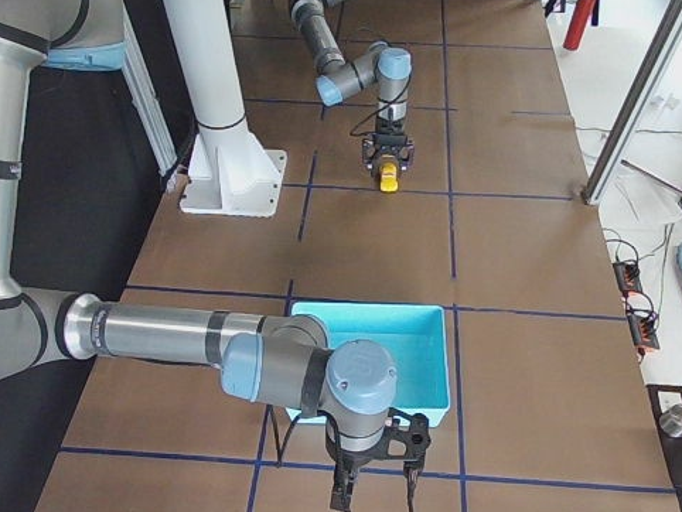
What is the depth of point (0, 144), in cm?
57.0
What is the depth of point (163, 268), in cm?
130.8
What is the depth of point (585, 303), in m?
1.248
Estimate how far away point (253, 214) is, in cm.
141.0
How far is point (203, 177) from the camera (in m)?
1.467
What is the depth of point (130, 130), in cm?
141.0
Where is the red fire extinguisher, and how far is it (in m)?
(573, 38), 2.089 m
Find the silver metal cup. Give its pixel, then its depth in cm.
(675, 420), 108.3 cm
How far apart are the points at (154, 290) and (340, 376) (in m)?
0.872
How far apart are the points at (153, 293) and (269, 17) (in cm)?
137.9
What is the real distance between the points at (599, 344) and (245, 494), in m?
0.830
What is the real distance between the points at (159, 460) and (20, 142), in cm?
64.9
